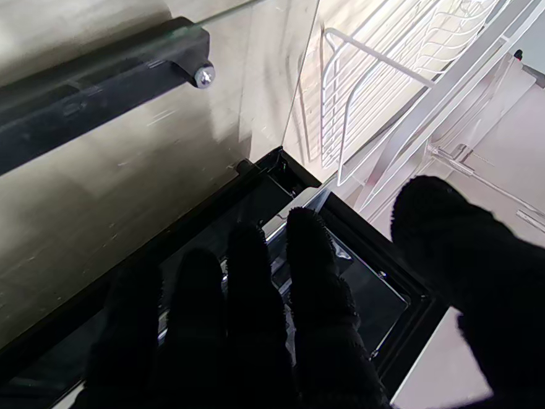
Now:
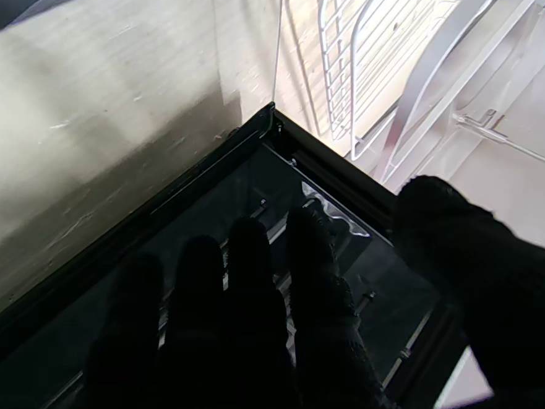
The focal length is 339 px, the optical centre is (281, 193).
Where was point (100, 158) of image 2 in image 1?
[143, 186]
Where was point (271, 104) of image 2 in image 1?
[279, 148]
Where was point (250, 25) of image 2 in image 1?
[268, 84]
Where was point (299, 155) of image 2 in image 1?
[297, 188]
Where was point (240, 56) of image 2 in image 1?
[257, 106]
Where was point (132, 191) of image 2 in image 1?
[159, 210]
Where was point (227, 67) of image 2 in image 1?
[246, 115]
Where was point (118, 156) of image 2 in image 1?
[155, 184]
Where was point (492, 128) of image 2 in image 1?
[462, 161]
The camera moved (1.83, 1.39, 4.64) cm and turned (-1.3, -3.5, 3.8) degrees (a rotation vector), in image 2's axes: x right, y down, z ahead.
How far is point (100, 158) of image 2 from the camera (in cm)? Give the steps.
In image 1: (143, 186)
Lens distortion: small
With the camera's turn undone = (143, 186) rotated by (1.3, 3.5, -3.8) degrees = (166, 187)
Shift in x = 166 - 100 = 66 px
Pixels from centre = 166 - 281 = -115 px
Depth = (focal length × move right - pixels from centre × move ahead) / shift = (339 × 1.83 - (-115) × 4.64) / 66 = (620.37 - (-533.6)) / 66 = 1153.97 / 66 = 17.5 cm
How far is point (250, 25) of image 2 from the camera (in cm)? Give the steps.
In image 1: (268, 84)
Lens distortion: small
With the camera's turn undone = (268, 84) rotated by (1.3, 3.5, -3.8) degrees = (281, 76)
Shift in y = 76 - 25 = 51 px
Pixels from centre = 76 - 193 = -117 px
Depth = (focal length × move down - pixels from centre × move ahead) / shift = (339 × 1.39 - (-117) × 4.64) / 51 = (471.21 - (-542.88)) / 51 = 1014.09 / 51 = 19.9 cm
